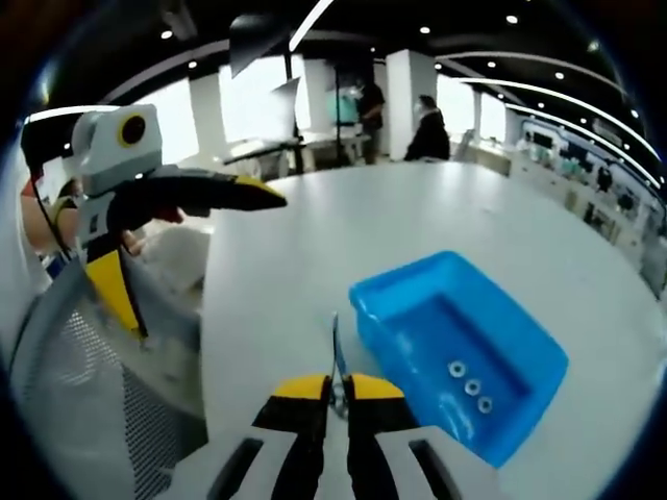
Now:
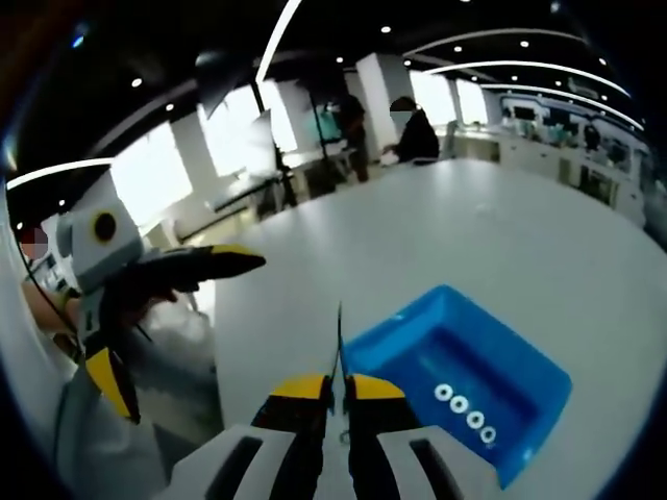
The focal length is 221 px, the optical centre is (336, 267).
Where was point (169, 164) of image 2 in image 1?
[180, 120]
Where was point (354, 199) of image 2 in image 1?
[363, 177]
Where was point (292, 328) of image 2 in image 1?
[291, 276]
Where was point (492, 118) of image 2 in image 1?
[509, 137]
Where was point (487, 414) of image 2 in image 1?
[484, 384]
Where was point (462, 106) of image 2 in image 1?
[482, 119]
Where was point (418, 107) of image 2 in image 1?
[437, 109]
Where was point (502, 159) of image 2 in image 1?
[512, 176]
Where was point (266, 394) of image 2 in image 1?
[254, 336]
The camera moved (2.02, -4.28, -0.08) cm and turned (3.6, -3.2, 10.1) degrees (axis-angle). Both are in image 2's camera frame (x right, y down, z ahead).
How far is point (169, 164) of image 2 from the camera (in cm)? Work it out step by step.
Match in image 1: (180, 120)
Lens distortion: too large to triangulate
Estimated depth ≈ 276.4 cm
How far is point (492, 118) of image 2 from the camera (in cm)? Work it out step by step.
Match in image 1: (509, 137)
Lens distortion: too large to triangulate
Estimated depth ≈ 351.6 cm
